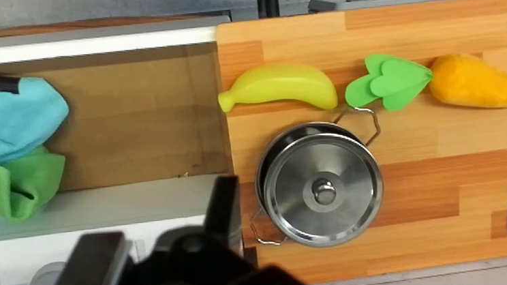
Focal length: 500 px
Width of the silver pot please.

Approximately 104 millimetres

